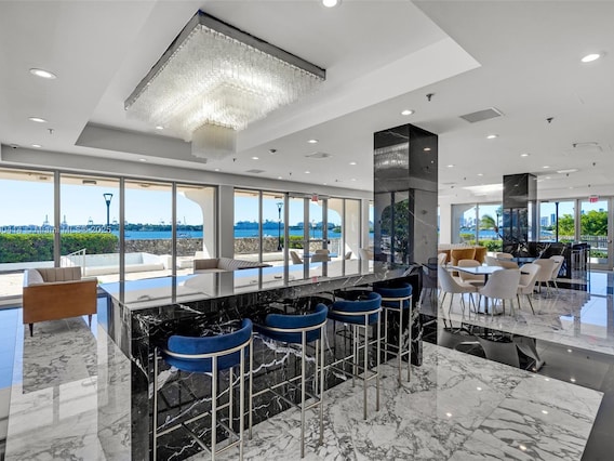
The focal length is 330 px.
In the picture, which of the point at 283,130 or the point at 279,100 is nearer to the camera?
the point at 279,100

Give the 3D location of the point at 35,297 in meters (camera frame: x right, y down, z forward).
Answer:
(-3.73, 0.91, 4.64)

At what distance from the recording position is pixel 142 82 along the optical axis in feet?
12.4

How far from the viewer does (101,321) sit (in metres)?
2.59

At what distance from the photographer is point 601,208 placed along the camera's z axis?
11.2 m

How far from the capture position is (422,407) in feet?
9.19

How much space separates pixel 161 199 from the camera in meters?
7.95

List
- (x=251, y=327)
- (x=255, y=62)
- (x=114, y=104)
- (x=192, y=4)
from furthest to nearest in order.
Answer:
(x=114, y=104) > (x=255, y=62) > (x=192, y=4) > (x=251, y=327)

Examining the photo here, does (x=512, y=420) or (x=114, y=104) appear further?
(x=114, y=104)

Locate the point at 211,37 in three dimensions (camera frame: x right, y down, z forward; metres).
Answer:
(-0.78, -1.57, 2.69)

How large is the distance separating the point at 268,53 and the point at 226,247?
20.7 ft

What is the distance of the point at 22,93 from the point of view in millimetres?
3428

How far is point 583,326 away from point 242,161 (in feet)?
22.0

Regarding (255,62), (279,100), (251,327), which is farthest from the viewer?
(279,100)

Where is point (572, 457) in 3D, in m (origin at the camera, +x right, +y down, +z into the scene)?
(1.80, 1.53, 2.15)

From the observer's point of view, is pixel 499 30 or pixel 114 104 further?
pixel 114 104

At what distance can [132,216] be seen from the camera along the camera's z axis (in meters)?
7.49

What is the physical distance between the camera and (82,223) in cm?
700

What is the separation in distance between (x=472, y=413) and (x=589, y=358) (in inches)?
83.2

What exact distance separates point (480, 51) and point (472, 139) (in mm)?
2754

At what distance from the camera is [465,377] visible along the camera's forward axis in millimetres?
3357

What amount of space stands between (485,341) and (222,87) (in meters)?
4.52

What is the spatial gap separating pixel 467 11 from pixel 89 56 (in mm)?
2828
